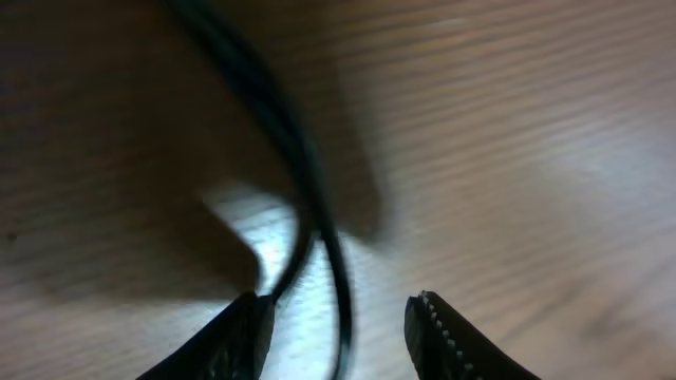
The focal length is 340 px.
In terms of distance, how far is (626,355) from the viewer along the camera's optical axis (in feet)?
0.744

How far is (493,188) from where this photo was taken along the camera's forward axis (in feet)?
0.393

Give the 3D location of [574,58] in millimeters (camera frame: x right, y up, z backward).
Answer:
(74, 42, -108)

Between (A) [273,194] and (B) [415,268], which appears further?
(B) [415,268]

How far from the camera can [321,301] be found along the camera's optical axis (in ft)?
0.375

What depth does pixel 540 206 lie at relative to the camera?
0.435ft

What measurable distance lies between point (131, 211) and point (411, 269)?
0.089m

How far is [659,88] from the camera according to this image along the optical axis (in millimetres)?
127

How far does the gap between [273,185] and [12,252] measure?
0.060 metres

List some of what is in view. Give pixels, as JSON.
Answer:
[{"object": "blurred black cable", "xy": [307, 179]}]

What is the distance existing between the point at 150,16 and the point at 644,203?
0.204 meters

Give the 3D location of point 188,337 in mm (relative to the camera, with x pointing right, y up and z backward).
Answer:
(-46, -44, -102)

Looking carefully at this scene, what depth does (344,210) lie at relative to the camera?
10.2 cm

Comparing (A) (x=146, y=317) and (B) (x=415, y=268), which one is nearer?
(A) (x=146, y=317)

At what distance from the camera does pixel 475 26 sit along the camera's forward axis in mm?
92

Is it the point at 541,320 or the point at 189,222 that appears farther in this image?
the point at 541,320

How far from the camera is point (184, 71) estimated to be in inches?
2.88

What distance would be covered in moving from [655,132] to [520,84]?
8.0 cm
